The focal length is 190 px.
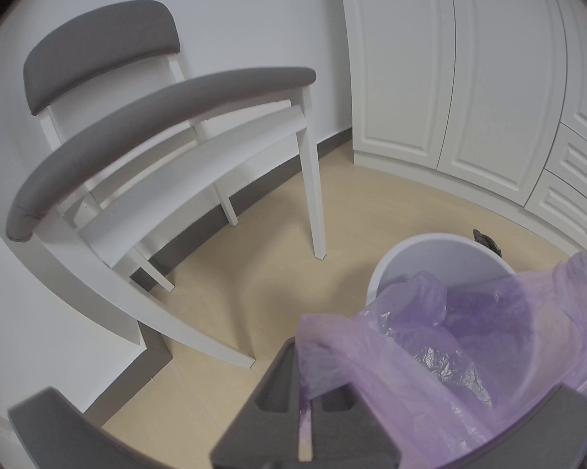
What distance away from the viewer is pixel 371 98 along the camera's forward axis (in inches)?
24.27

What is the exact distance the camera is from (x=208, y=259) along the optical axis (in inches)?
23.47

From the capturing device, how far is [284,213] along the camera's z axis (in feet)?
2.292

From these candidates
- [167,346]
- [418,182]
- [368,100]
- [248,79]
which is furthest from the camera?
[418,182]

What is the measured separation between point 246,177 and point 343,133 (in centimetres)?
76.3

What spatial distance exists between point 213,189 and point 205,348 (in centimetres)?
53.5

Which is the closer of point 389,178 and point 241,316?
point 241,316

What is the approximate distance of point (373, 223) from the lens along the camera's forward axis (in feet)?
1.924

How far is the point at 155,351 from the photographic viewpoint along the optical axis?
324 mm

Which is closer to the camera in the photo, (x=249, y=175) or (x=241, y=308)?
(x=241, y=308)

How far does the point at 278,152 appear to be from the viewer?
0.782 meters

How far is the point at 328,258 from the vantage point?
20.38 inches

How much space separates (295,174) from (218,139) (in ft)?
2.528

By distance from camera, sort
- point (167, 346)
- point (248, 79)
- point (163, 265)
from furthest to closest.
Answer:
point (163, 265), point (167, 346), point (248, 79)

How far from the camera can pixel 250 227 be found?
2.216 feet

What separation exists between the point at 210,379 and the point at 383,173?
99.5cm

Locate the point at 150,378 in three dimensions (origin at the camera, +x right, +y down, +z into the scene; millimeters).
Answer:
(-372, 363, 322)

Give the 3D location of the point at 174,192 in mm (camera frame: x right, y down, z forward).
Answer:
(-106, -38, 147)

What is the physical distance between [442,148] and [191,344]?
91.3 cm

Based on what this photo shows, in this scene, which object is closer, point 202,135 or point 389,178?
point 202,135

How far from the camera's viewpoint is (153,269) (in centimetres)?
45.6

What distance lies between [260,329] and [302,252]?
24.8 cm

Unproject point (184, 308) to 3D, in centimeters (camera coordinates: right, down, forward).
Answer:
(-31.9, 21.2, 47.1)
